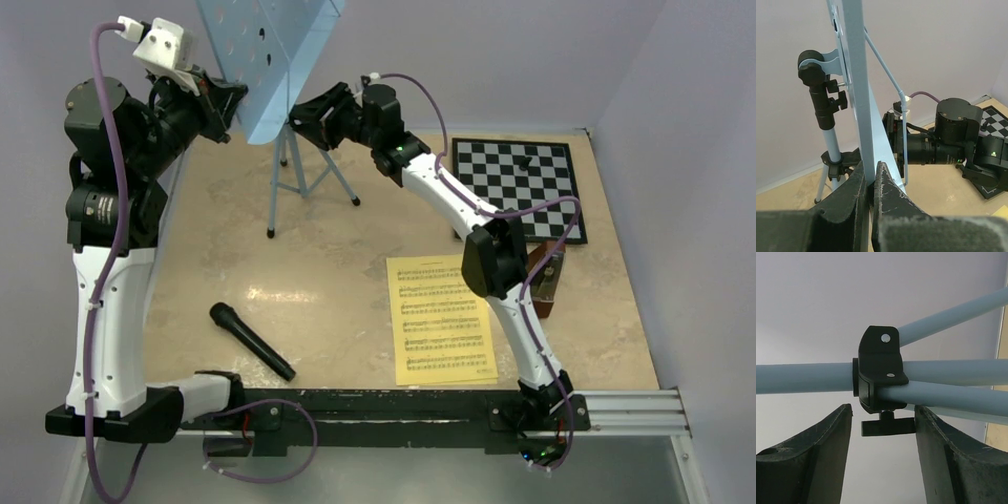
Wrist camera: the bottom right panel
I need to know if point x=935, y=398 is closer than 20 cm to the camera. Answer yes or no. Yes.
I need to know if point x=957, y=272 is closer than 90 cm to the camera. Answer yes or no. Yes.
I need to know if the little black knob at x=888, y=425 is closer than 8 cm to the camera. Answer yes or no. No.
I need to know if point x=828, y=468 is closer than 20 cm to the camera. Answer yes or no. Yes.
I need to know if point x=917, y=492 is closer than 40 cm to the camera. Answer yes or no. No.
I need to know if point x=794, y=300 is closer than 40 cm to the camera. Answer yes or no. No.
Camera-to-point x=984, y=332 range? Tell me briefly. Estimated at 54.9 cm.
